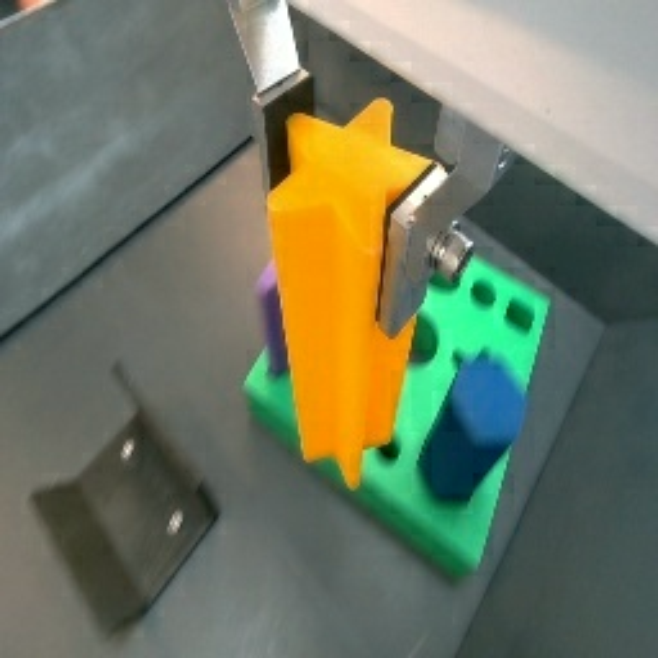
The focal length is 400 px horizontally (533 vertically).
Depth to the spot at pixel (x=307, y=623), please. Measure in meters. 0.337 m, roughly.
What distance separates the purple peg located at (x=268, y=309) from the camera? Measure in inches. It's 12.3 in away.
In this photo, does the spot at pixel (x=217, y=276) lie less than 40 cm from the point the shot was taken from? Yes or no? no
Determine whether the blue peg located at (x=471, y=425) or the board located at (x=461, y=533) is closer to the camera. The blue peg.
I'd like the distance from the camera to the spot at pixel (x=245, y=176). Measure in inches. The spot at pixel (x=245, y=176) sits about 22.3 in away.
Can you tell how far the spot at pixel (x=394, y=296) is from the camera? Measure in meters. 0.123 m.
